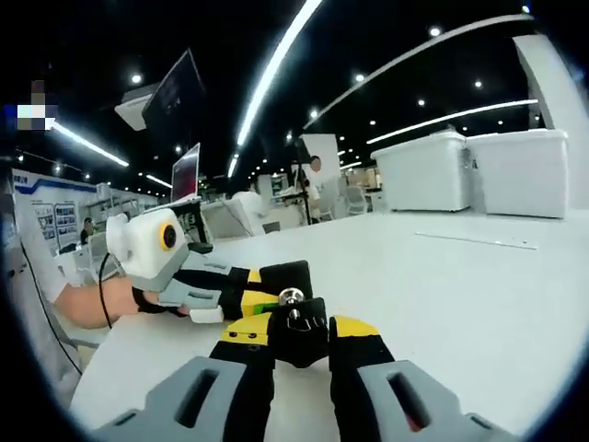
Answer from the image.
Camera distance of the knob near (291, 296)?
0.161 m
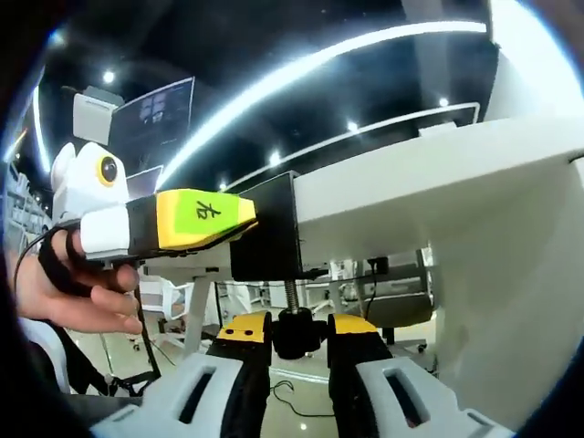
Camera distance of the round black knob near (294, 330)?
0.094 m
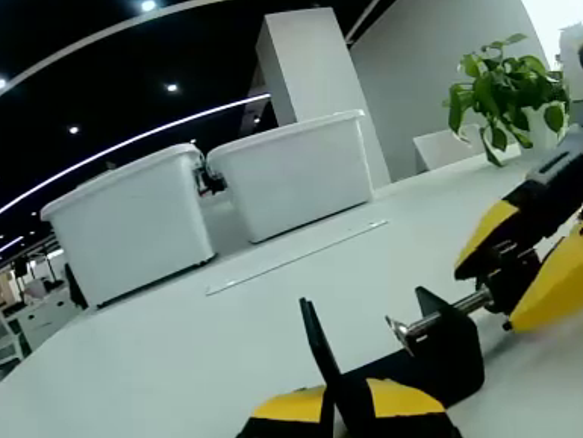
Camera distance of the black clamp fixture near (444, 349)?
0.101 m
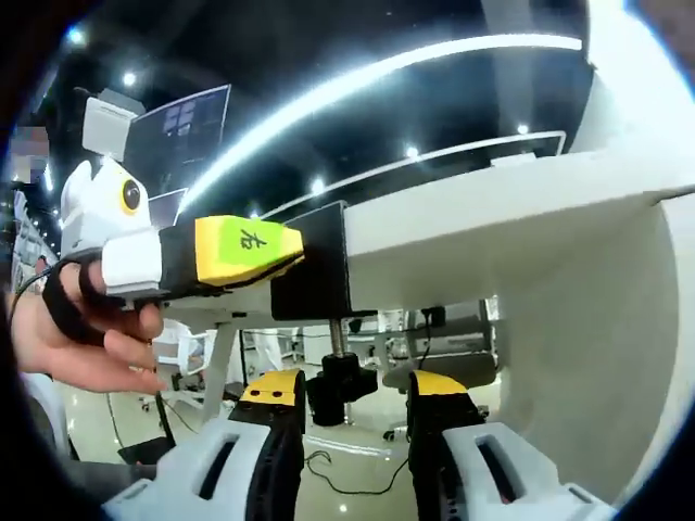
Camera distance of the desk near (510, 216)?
0.072 m
